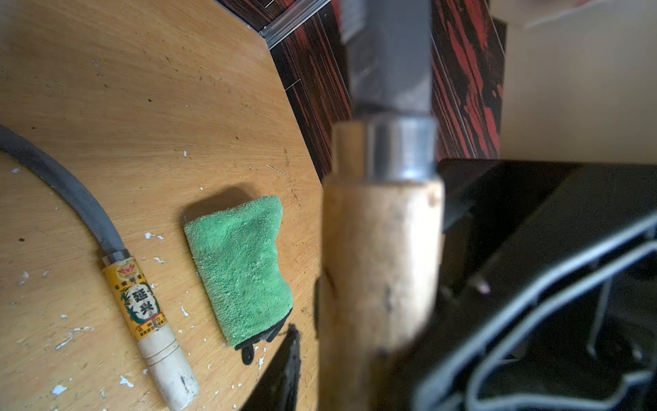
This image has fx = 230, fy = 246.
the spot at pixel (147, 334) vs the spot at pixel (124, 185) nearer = The spot at pixel (147, 334).
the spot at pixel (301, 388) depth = 0.336 m.
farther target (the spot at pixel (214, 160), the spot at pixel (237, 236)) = The spot at pixel (214, 160).
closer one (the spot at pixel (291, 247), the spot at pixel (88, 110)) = The spot at pixel (88, 110).
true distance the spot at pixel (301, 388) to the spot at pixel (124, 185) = 0.328 m.
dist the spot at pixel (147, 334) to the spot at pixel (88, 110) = 0.201 m.
